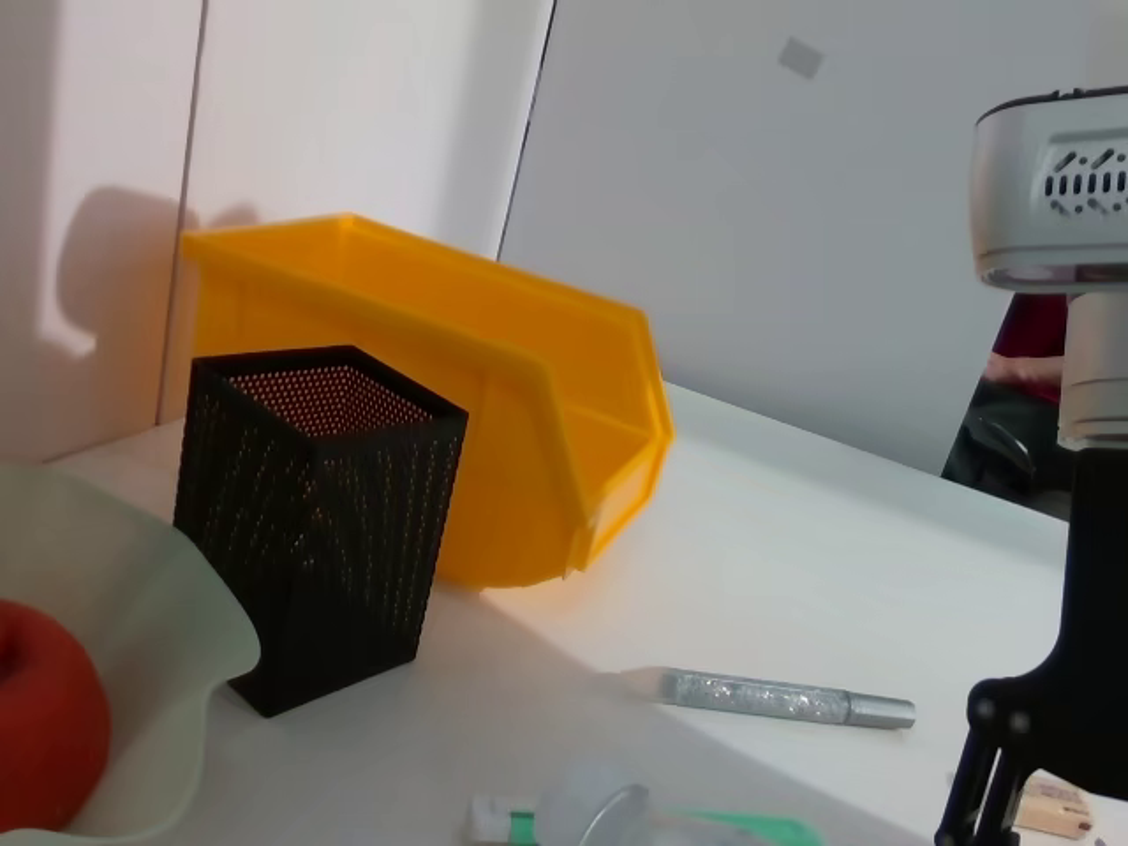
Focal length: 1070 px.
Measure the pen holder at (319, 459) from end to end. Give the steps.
Real size ≈ 13.7 cm
Edges: (290, 707), (335, 348)
Apparent size = √((335 - 290)² + (707 - 348)²) = 362 px
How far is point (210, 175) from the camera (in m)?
0.543
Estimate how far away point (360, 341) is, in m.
0.461
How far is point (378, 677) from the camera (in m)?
0.416
